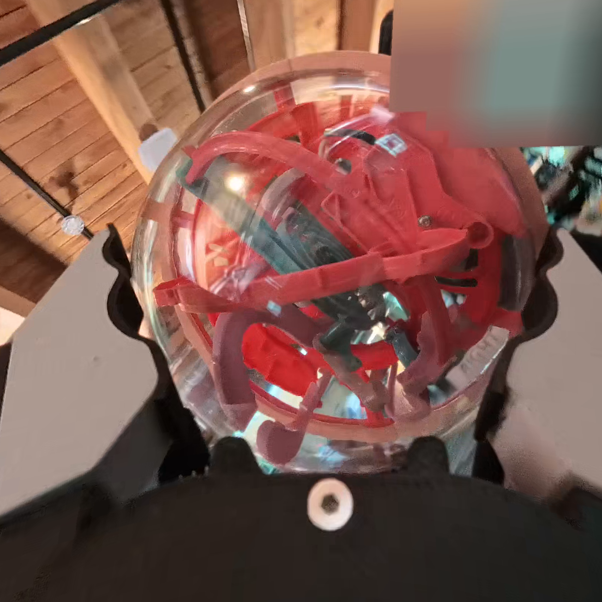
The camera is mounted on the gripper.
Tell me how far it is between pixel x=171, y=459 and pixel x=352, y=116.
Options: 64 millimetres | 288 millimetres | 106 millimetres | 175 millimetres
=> 106 millimetres
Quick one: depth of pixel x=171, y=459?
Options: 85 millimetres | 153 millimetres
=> 85 millimetres
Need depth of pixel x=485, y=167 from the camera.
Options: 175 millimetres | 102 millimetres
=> 102 millimetres
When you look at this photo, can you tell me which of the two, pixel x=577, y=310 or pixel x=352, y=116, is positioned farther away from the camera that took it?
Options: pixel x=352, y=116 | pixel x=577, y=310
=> pixel x=352, y=116
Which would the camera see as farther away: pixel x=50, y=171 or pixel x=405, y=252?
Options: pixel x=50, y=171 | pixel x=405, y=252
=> pixel x=50, y=171
